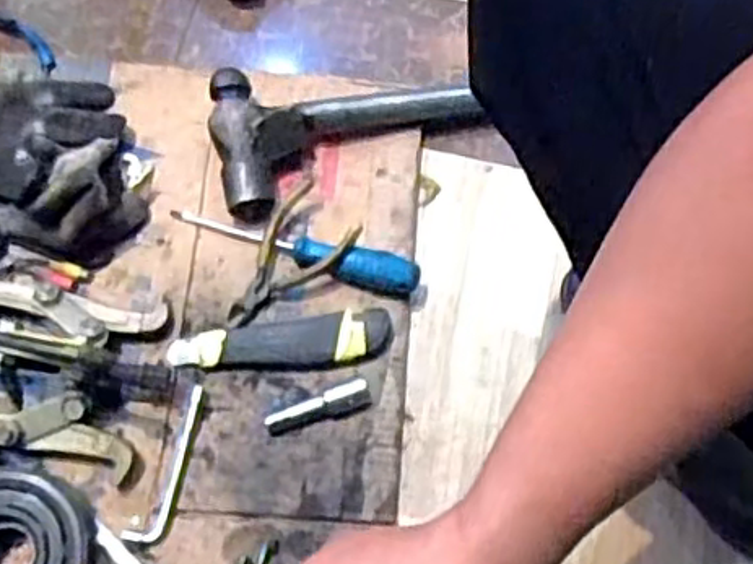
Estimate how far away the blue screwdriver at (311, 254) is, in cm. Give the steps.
Edge pixels: (171, 215), (420, 278)
Physical size across the line of sight ~ 19.2 cm
Apparent size = sqrt((420 - 171)**2 + (278 - 215)**2) = 257 px
Focal length ~ 960 px
Depth = focal length * physical size / apparent size = 960 * 19.2 / 257 = 71.7 cm
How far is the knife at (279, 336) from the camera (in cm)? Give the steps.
Edge pixels: (165, 357), (393, 333)
Physical size across the line of sight ~ 16.6 cm
Apparent size = sqrt((393 - 165)**2 + (357 - 333)**2) = 229 px
Depth = focal length * physical size / apparent size = 960 * 16.6 / 229 = 69.6 cm
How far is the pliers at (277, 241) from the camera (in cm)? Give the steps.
Edge pixels: (312, 180), (229, 324)
Physical size across the line of sight ~ 12.4 cm
Apparent size = sqrt((312 - 229)**2 + (324 - 180)**2) = 166 px
Depth = focal length * physical size / apparent size = 960 * 12.4 / 166 = 71.7 cm
